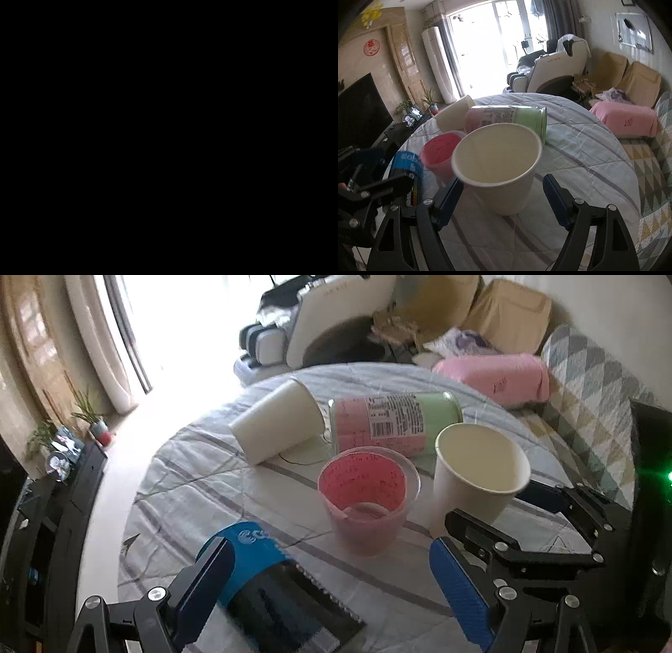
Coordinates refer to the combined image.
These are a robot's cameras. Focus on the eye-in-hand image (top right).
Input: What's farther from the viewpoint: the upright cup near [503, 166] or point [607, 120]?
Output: Point [607, 120].
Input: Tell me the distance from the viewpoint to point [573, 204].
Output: About 2.7 inches.
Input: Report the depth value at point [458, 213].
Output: About 5.7 inches.
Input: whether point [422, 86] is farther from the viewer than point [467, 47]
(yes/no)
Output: No.
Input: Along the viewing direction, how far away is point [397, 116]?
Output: About 56.6 inches.
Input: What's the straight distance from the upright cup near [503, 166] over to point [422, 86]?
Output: About 97.7 inches.
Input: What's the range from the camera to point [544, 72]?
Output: About 51.5 inches.
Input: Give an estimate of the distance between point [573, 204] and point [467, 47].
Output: About 129.1 inches.
